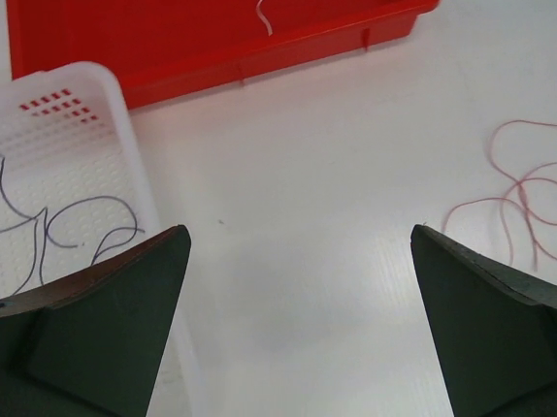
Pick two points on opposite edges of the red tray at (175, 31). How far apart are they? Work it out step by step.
Physical size ≈ 42.9 cm
Edge pixels: (9, 29), (410, 29)
Size in pixels = 410 − 9 = 401 px
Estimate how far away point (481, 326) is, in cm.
8.9
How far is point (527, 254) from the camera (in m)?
0.37
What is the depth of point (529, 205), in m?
0.38
